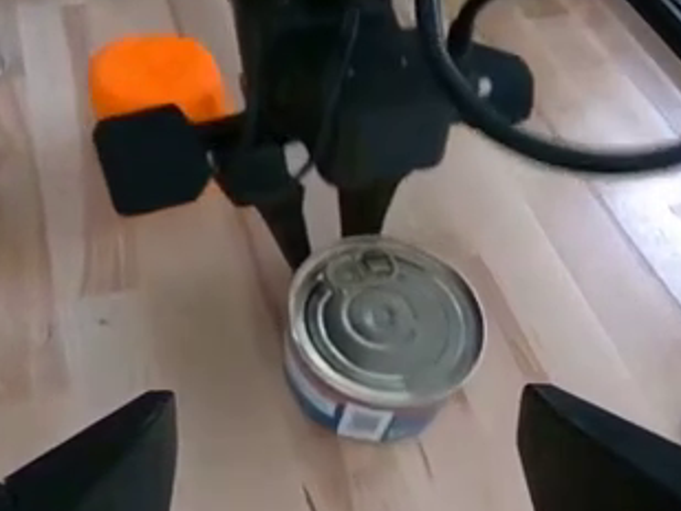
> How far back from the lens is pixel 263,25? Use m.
about 0.261 metres
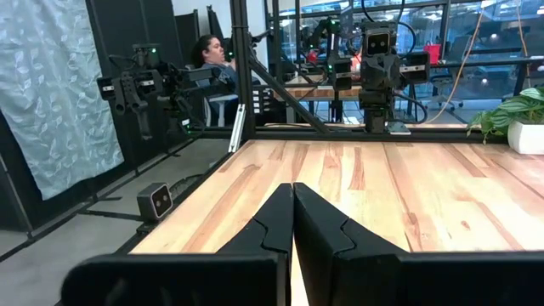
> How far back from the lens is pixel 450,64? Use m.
about 3.839 metres
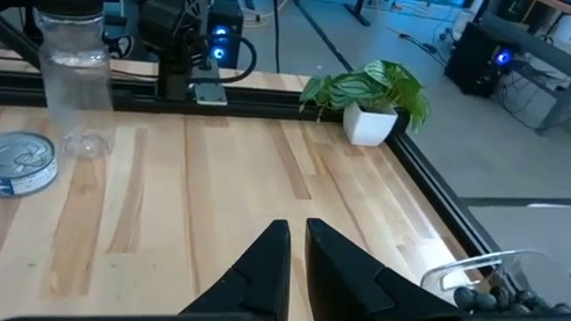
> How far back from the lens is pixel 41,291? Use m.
about 0.329 metres
